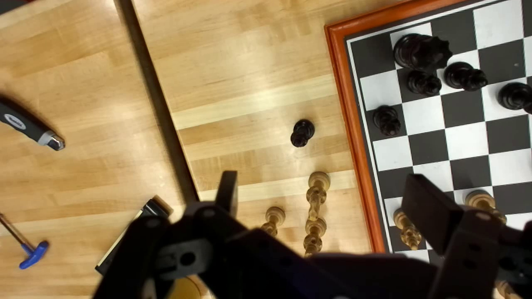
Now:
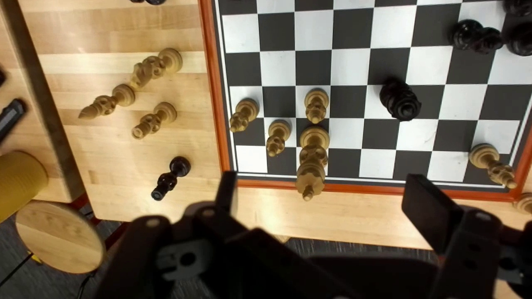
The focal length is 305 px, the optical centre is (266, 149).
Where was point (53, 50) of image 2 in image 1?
[211, 187]
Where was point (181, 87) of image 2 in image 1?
[330, 202]
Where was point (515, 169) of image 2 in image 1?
out of view
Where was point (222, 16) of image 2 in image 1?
[373, 142]
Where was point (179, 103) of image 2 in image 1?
[328, 216]
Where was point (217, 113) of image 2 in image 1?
[371, 221]
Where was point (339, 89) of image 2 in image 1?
[503, 187]
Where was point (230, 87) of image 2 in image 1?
[385, 199]
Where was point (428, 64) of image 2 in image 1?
out of view
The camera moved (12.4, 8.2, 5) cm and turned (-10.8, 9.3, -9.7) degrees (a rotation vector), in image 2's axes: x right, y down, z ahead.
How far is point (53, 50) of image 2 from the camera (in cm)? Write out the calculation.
Match in image 1: (211, 187)
Lens distortion: small
Corrected for the turn = (211, 187) rotated by (10.8, -9.3, 9.7) degrees = (157, 115)
Shift in x = 157 − 53 = 104 px
Pixels from centre = 157 − 266 = -109 px
Depth = (focal length × move right − pixels from centre × move ahead) / shift = (305 × 12.4 − (-109) × 5) / 104 = (3782 − (-545)) / 104 = 4327 / 104 = 41.6 cm
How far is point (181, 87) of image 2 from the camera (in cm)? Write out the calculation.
Match in image 1: (330, 202)
Lens distortion: small
Corrected for the turn = (330, 202) rotated by (10.8, -9.3, 9.7) degrees = (274, 149)
Shift in x = 274 − 181 = 93 px
Pixels from centre = 274 − 266 = 8 px
Depth = (focal length × move right − pixels from centre × move ahead) / shift = (305 × 12.4 − 8 × 5) / 93 = (3782 − 40) / 93 = 3742 / 93 = 40.2 cm
